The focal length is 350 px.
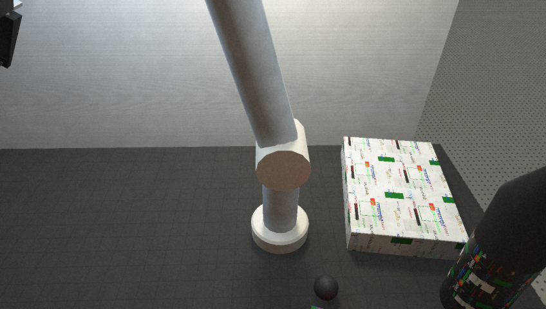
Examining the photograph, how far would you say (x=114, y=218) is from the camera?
0.696m

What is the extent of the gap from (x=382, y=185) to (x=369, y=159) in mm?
78

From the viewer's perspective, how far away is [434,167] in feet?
2.436

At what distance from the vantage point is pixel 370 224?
62.2 cm

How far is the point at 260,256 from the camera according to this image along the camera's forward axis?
0.631m

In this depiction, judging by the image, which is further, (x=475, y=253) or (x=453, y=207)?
(x=453, y=207)

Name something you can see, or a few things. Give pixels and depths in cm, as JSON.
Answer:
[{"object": "ball", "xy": [326, 287], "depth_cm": 54.6}, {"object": "box", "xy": [398, 200], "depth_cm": 66.7}]

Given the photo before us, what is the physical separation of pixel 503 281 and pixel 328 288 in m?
0.237

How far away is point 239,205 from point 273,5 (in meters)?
0.468

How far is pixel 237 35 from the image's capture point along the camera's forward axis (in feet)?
1.301

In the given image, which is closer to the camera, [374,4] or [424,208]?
[424,208]

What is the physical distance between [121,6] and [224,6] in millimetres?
553

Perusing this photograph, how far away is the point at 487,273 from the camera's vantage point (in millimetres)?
463

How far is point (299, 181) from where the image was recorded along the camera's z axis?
1.736ft

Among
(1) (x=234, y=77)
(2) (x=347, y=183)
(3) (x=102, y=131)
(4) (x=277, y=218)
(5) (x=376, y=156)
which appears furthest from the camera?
(3) (x=102, y=131)

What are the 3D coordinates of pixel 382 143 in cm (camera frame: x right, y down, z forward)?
(25.2, -2.6, 80.5)

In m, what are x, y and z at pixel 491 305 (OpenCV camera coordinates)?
(0.307, 0.212, 0.489)

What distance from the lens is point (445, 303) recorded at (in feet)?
1.823
